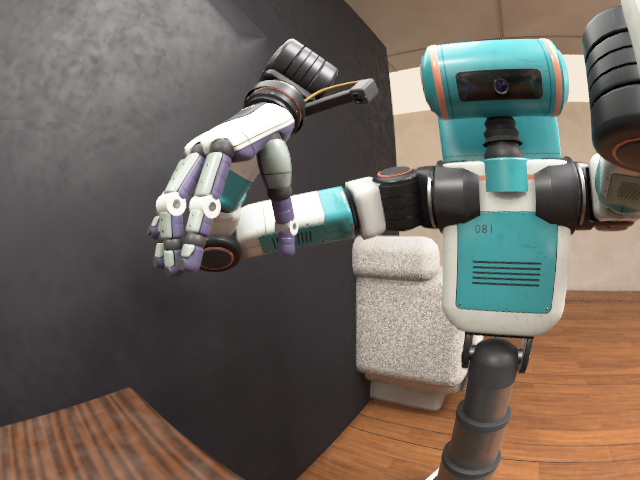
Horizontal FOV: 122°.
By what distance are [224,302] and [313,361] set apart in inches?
22.44

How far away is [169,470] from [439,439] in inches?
60.43

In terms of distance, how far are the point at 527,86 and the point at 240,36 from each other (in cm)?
87.7

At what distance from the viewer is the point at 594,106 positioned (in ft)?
0.395

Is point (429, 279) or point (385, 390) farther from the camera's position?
point (385, 390)

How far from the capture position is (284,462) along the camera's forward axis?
3.385ft

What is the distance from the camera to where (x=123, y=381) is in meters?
0.543

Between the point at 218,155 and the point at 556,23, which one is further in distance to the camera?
the point at 556,23

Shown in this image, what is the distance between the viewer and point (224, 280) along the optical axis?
0.823m

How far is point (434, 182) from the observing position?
0.444m

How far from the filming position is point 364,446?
4.352 feet

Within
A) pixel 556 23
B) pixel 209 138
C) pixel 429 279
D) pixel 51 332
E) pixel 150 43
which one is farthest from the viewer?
pixel 556 23

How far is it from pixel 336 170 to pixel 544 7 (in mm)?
2398

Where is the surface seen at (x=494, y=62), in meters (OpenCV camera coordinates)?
(0.251, -0.255, 0.329)

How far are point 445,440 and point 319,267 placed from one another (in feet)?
3.905

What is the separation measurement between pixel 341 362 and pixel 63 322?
124.8 cm

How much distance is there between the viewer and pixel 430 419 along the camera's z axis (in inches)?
58.74

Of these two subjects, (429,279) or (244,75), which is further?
(429,279)

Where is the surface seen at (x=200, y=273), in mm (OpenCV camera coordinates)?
(-318, 89, 753)

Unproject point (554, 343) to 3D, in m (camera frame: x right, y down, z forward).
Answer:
(2.215, 0.977, 2.116)

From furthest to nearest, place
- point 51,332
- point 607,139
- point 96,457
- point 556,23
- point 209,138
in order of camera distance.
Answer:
1. point 556,23
2. point 51,332
3. point 96,457
4. point 209,138
5. point 607,139

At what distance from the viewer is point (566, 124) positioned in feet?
11.129

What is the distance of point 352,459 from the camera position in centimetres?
123.1
